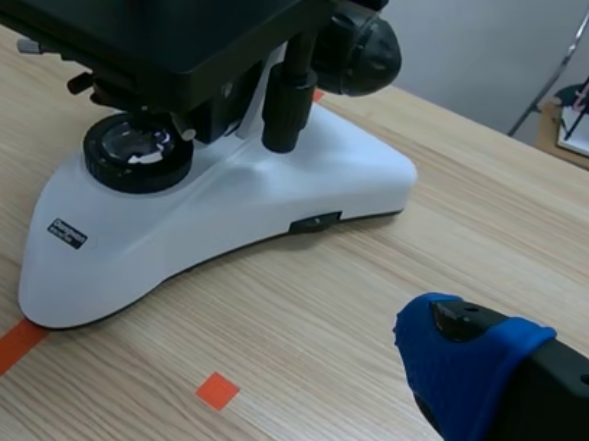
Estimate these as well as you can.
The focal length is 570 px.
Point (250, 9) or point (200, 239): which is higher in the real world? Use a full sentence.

The one that's higher is point (250, 9).

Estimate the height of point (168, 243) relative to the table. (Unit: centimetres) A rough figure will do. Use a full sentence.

Measured up from the table, point (168, 243) is at 5 centimetres.

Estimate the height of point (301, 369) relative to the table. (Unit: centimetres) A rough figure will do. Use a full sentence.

Relative to the table, the height of point (301, 369) is 0 centimetres.

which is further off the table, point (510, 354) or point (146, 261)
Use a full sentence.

Of point (510, 354) and point (146, 261), point (510, 354) is higher.

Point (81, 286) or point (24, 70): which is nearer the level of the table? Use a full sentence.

Of point (81, 286) and point (24, 70), point (24, 70) is lower.

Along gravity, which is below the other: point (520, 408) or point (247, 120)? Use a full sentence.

Of point (520, 408) and point (247, 120), point (247, 120) is lower.

